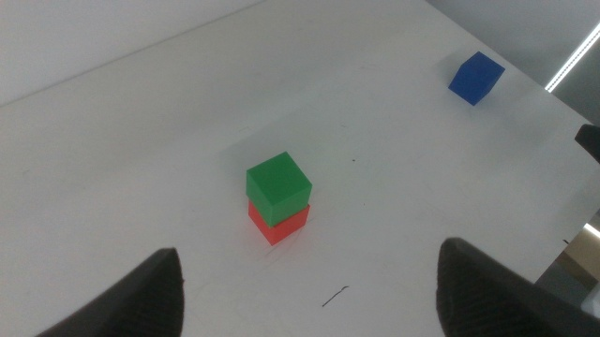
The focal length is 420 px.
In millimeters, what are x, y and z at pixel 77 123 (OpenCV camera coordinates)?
(-310, -64, 596)

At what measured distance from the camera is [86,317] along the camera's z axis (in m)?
0.082

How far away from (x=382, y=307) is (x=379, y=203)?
0.470ft

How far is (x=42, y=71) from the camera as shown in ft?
1.896

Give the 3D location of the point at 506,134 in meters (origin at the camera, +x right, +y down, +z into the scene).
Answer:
(0.314, -0.052, 0.646)

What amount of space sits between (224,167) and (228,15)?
0.330m

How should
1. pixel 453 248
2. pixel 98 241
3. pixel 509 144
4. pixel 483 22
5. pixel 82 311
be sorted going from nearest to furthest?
pixel 82 311 → pixel 453 248 → pixel 98 241 → pixel 509 144 → pixel 483 22

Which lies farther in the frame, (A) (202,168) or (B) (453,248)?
(A) (202,168)

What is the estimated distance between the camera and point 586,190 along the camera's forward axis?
59.4cm

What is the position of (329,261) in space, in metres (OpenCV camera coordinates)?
(0.036, 0.111, 0.506)

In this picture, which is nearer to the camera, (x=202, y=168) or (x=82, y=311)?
(x=82, y=311)

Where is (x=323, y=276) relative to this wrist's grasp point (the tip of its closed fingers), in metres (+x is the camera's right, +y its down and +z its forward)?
(0.024, 0.095, 0.374)

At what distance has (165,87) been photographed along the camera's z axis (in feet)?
2.134

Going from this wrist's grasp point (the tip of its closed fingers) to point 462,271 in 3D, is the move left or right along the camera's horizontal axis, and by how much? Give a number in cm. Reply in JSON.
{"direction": "right", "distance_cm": 3.5}

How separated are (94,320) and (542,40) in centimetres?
86.5

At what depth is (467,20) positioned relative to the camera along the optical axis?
89.4 centimetres

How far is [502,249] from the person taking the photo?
1.750ft

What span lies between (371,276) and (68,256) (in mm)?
348

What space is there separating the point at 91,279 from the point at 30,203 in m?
0.136

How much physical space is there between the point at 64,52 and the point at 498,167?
2.042ft

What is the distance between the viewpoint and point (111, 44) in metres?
0.616

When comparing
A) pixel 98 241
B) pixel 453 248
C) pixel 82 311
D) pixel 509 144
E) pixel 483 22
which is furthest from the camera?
pixel 483 22

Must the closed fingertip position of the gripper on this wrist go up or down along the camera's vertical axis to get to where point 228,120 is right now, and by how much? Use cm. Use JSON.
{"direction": "up", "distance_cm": 10.3}

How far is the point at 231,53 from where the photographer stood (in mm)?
712

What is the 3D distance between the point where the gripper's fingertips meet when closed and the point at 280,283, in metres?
0.379

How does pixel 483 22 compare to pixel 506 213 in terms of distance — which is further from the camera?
pixel 483 22

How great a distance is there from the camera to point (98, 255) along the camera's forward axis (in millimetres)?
489
